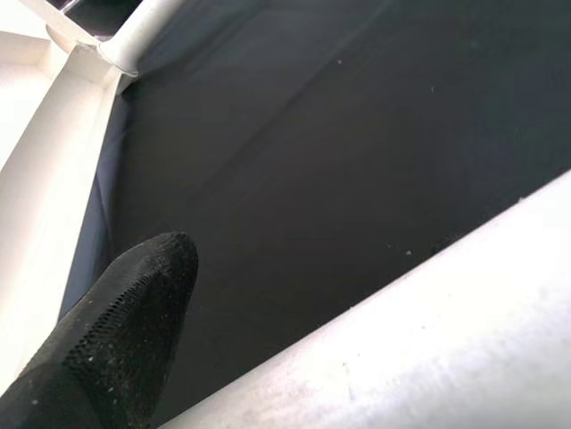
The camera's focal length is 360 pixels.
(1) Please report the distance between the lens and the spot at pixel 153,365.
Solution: Approximately 7.2 cm.
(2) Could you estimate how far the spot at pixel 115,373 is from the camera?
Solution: Approximately 6.2 cm.
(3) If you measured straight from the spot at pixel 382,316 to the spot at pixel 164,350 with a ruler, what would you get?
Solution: Approximately 4.6 cm.
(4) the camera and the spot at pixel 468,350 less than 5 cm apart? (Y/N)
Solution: N.
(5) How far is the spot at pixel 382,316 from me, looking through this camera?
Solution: Approximately 7.1 cm.
